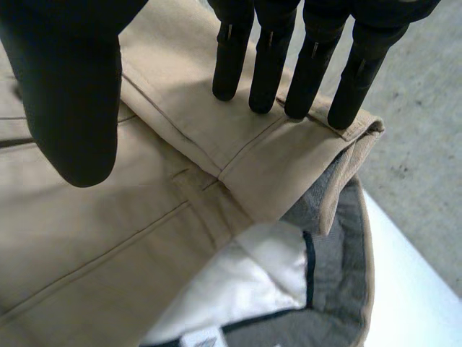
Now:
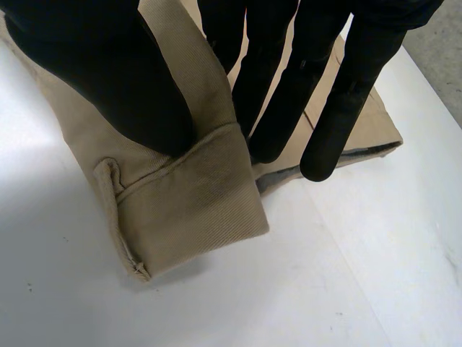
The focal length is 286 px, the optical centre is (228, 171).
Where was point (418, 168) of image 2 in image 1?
[373, 320]
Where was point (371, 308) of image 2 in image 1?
out of view
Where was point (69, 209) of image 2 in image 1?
out of view
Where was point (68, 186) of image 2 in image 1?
out of view
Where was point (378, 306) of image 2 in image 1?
out of view
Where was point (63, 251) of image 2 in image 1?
out of view
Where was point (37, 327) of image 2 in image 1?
out of view
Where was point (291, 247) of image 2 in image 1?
out of view
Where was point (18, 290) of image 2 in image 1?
out of view
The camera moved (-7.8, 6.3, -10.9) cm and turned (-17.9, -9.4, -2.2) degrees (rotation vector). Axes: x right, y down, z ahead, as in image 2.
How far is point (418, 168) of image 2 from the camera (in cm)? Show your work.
Match in image 1: (373, 320)
Lens distortion: small
Corrected for the turn = (373, 320) rotated by (17.9, 9.4, 2.2) degrees = (413, 234)
Parallax in y = 234 - 168 = 66 px
Pixels from centre = 234 - 171 = 63 px
Depth = (focal length · move down - pixels from centre · move ahead) / parallax = (286 · 6.3 - 63 · (-10.9)) / 66 = (1801.8 - (-686.7)) / 66 = 2488.5 / 66 = 37.7 cm
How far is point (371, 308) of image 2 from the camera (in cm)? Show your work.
Match in image 1: out of view, so can't triangulate
Estimated depth ≈ 21.5 cm
